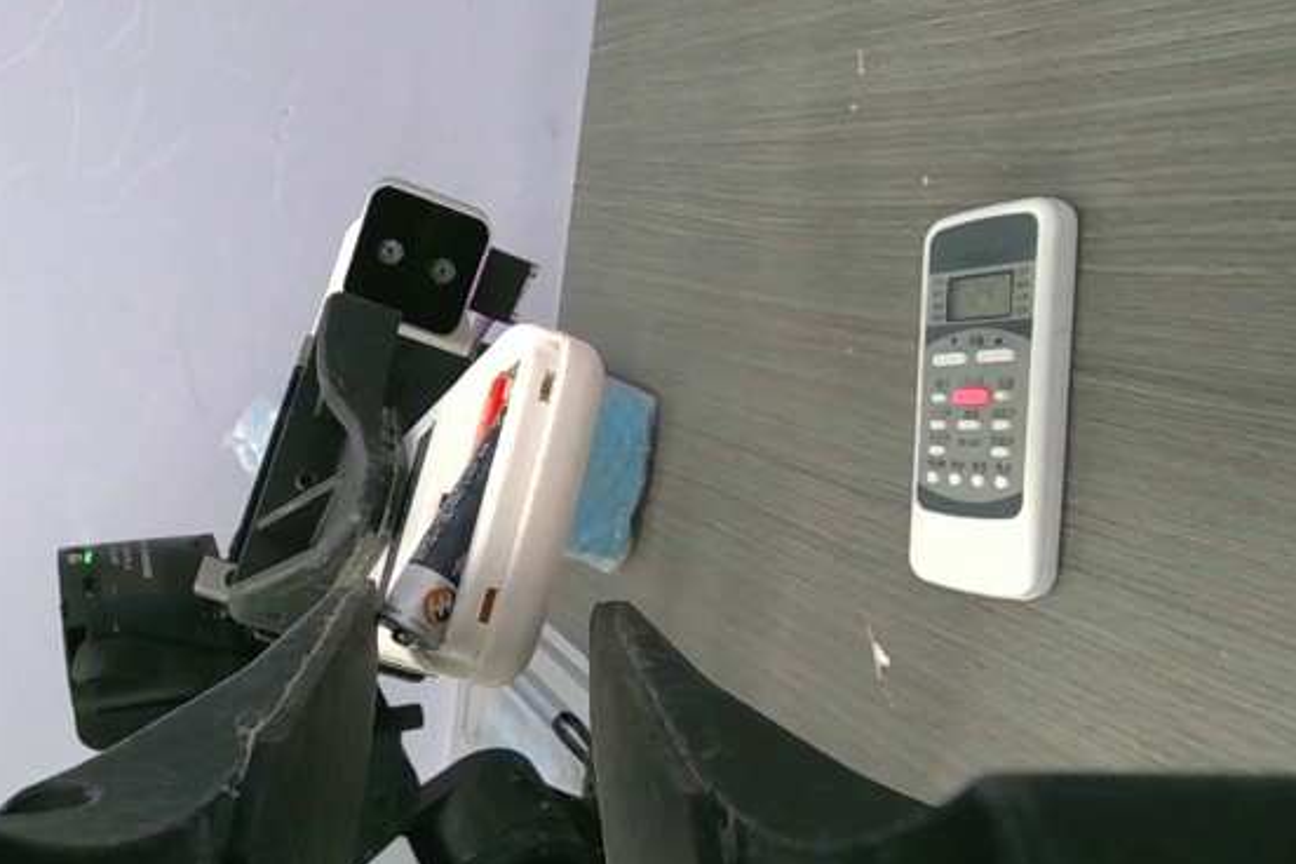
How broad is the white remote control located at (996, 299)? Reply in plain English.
Something like 5.0 cm.
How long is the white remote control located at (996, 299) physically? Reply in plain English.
I'd say 13.4 cm.
